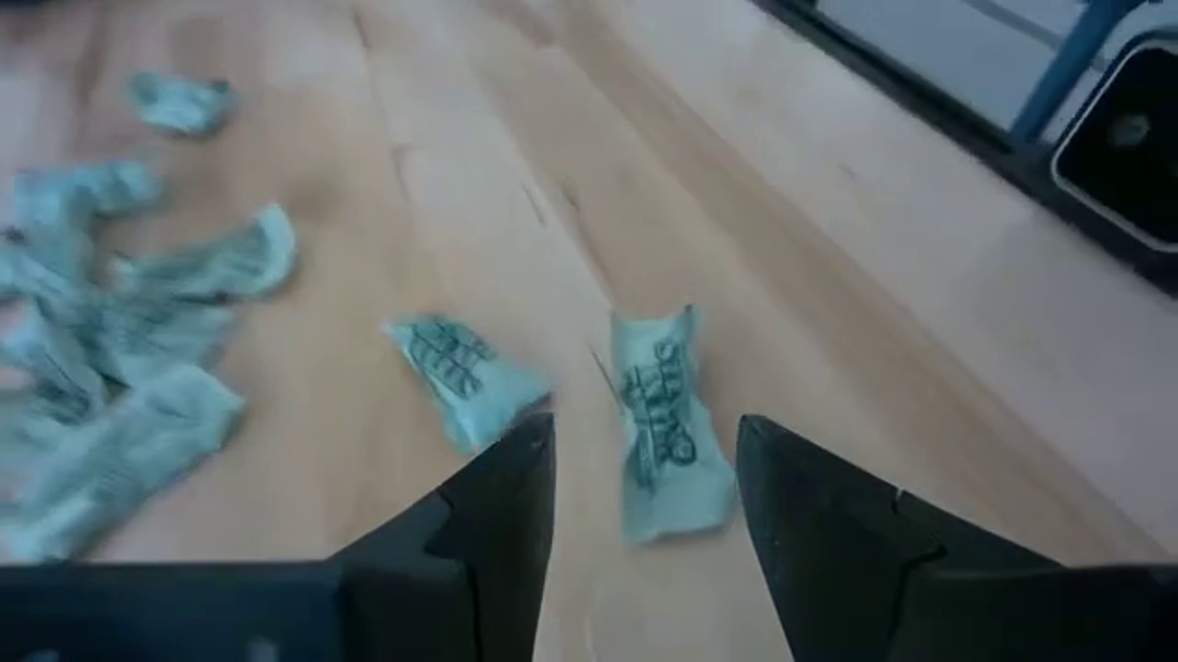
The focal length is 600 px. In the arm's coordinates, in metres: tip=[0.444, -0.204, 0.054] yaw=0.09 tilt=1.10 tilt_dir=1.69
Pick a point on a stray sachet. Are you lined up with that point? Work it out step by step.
Stray sachet: pixel (676, 469)
Where the gripper would land if lowered vertically: (649, 522)
Gap right in the image ≈ 0.007 m
Gap up in the image ≈ 0.011 m
Image right, in the arm's axes = (cos(yaw), sin(yaw)) = (cos(0.09), sin(0.09)) = (0.996, 0.090)
Image up, in the arm's axes = (-sin(yaw), cos(yaw)) = (-0.090, 0.996)
Move = gap right · image right + gap up · image up = 0.007 · (0.996, 0.090) + 0.011 · (-0.090, 0.996) = (0.006, 0.012) m
Goal = tip + move = (0.444, -0.204) + (0.006, 0.012) = (0.450, -0.192) m
Length of the move = √(0.006² + 0.012²) = 0.013 m
Lined up (within 0.02 m)? 0.013 < 0.02, so yes
